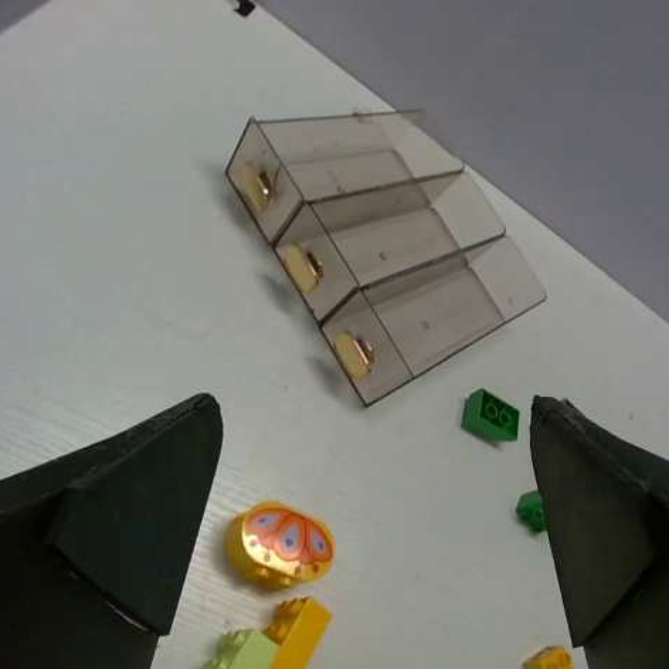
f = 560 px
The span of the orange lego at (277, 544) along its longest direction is 6.6 cm.
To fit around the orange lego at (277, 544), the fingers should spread 4.7 cm.
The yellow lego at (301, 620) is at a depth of 32.3 cm.
